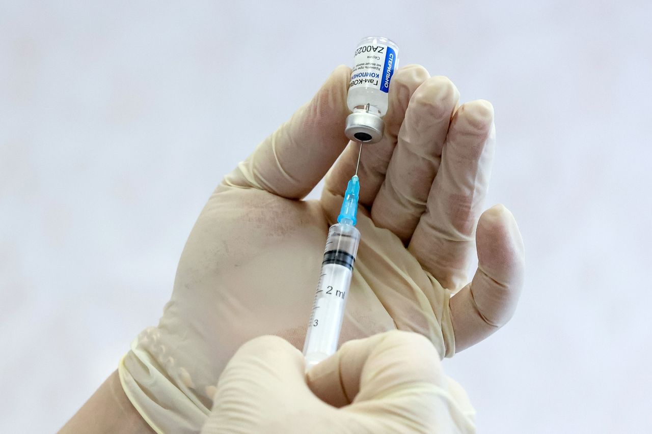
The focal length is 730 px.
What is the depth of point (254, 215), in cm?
29.6
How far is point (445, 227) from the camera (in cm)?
28.9
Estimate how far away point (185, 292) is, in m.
0.288
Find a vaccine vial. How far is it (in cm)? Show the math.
Position in the image: (370, 87)
Edges: (361, 141), (378, 36)
Apparent span = sqrt((378 - 361)**2 + (141 - 36)**2) = 106 px
Actual span ~ 4.0 cm
Depth = focal length * actual span / apparent span = 730 * 4.0 / 106 = 27.5 cm
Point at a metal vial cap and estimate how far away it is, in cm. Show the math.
Position in the image: (363, 127)
Edges: (346, 123), (382, 130)
Apparent span = sqrt((382 - 346)**2 + (130 - 123)**2) = 37 px
Actual span ~ 1.3 cm
Depth = focal length * actual span / apparent span = 730 * 1.3 / 37 = 25.6 cm
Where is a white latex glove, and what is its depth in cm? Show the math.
Position in the image: (288, 244)
Edges: (118, 368), (493, 143)
Apparent span = sqrt((493 - 118)**2 + (368 - 143)**2) = 437 px
Actual span ~ 17.3 cm
Depth = focal length * actual span / apparent span = 730 * 17.3 / 437 = 28.9 cm
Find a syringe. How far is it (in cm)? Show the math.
Position in the image: (334, 280)
Edges: (313, 366), (362, 144)
Apparent span = sqrt((362 - 313)**2 + (366 - 144)**2) = 227 px
Actual span ~ 7.8 cm
Depth = focal length * actual span / apparent span = 730 * 7.8 / 227 = 25.1 cm
